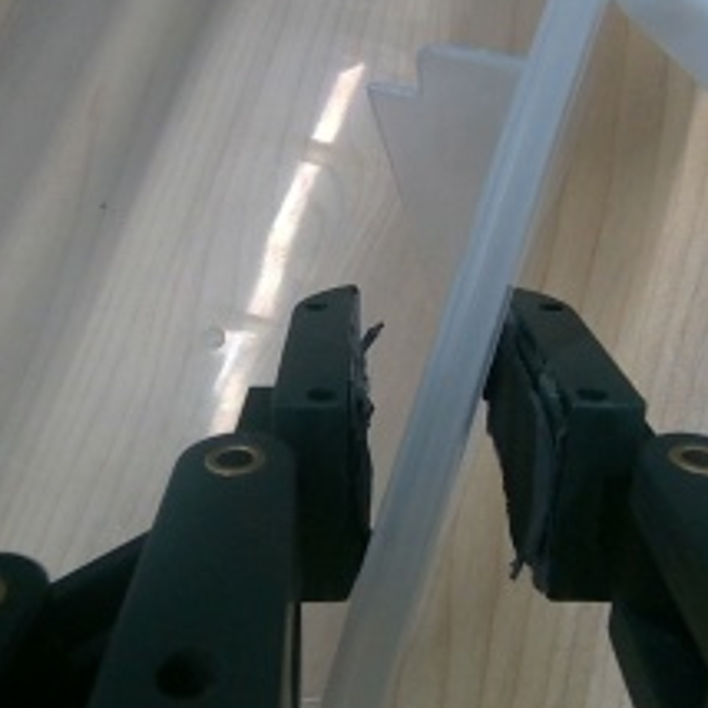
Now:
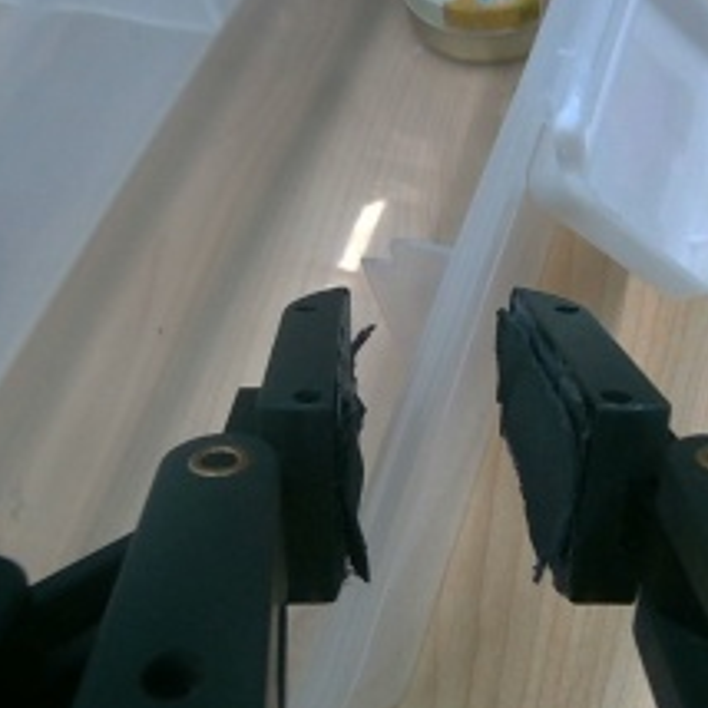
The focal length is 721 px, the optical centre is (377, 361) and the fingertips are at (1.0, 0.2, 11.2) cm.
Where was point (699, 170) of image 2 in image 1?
out of view
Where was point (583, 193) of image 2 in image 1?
out of view
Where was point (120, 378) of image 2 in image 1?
[53, 264]
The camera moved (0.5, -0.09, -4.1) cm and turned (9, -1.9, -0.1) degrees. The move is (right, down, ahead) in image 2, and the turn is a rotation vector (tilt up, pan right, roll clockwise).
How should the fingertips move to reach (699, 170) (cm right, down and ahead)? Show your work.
Match in image 1: out of view, so can't triangulate
Depth by eye ≈ 16.4 cm
Right of the camera = (x - centre x) · depth / focal length = (699 - 377) · 16.4 / 721 = 7.3 cm
Down from the camera = (y - centre y) · depth / focal length = (170 - 361) · 16.4 / 721 = -4.3 cm
From the fingertips = (right, down, depth) - fingertips = (7.3, -4.3, 16.4) - (1.0, 0.2, 11.2) = (6.3, -4.5, 5.2) cm
Would the fingertips close on that exact spot? no
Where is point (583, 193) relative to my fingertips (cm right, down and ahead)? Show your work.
Match in image 1: out of view, so can't triangulate
Depth by eye ≈ 13.7 cm
Right of the camera = (x - centre x) · depth / focal length = (583 - 377) · 13.7 / 721 = 3.9 cm
Down from the camera = (y - centre y) · depth / focal length = (193 - 361) · 13.7 / 721 = -3.2 cm
From the fingertips = (right, down, depth) - fingertips = (3.9, -3.2, 13.7) - (1.0, 0.2, 11.2) = (2.9, -3.4, 2.5) cm
Would the fingertips close on that exact spot? no
